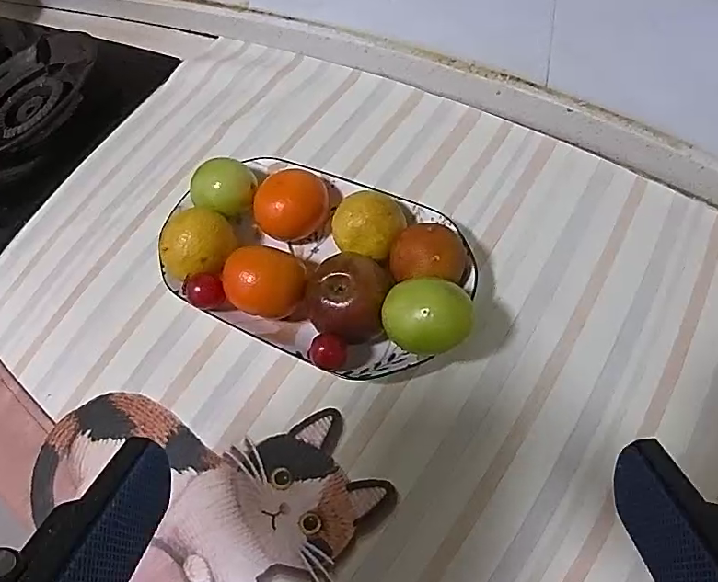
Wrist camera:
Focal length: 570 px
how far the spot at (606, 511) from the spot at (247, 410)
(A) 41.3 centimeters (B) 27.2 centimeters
(B) 27.2 centimeters
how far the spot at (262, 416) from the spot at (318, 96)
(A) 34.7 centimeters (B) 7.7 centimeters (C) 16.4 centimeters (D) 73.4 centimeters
(A) 34.7 centimeters
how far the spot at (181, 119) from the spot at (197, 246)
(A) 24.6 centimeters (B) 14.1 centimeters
(A) 24.6 centimeters
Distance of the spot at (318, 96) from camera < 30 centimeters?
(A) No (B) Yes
(A) No
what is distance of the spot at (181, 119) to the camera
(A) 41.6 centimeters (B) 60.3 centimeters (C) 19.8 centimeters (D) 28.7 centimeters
(B) 60.3 centimeters
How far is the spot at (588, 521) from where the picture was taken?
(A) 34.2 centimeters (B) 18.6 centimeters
(A) 34.2 centimeters
